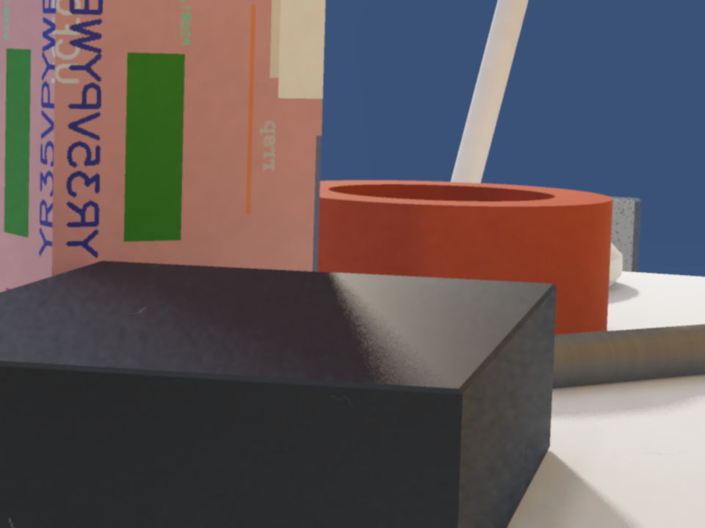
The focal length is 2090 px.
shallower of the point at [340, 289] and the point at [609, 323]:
point at [340, 289]
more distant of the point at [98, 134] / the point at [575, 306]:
point at [575, 306]
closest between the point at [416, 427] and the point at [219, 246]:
point at [416, 427]
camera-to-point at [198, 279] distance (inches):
19
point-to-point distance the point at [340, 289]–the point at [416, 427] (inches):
5
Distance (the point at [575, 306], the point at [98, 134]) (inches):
8
